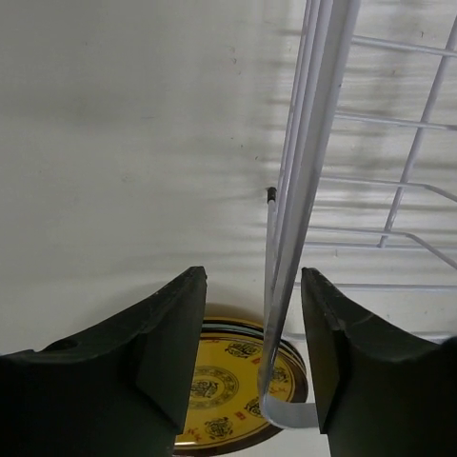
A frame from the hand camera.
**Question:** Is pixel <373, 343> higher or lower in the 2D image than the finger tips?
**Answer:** lower

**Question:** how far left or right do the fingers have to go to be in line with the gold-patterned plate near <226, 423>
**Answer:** left by 2.6 cm

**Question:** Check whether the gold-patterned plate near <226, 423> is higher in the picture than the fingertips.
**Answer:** no

